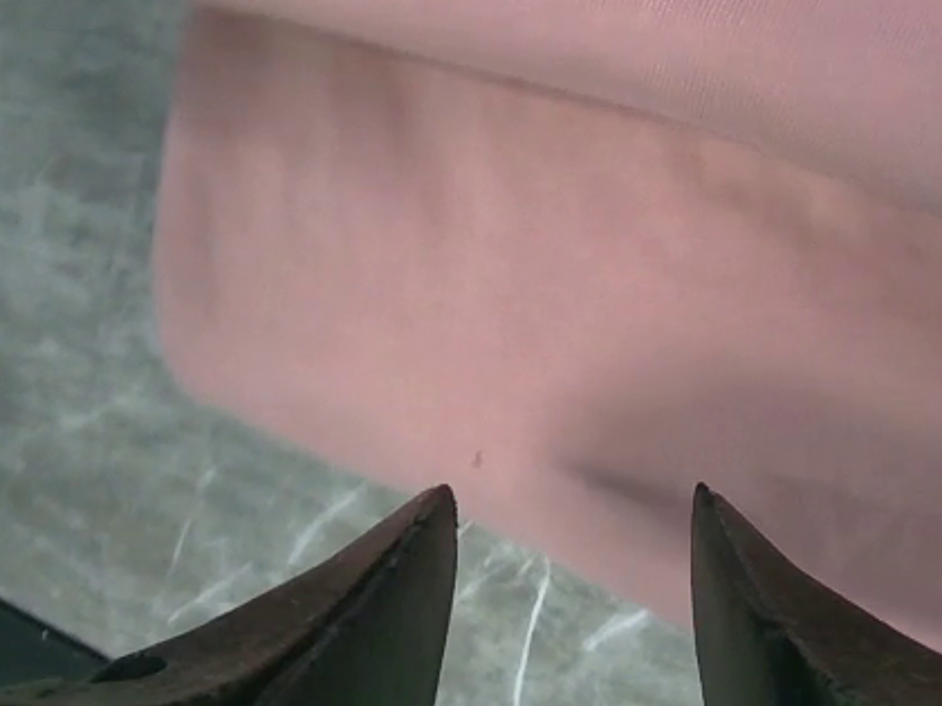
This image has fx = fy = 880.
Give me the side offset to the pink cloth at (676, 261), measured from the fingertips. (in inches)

right: 0.7

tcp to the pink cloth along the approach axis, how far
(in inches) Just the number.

1.5

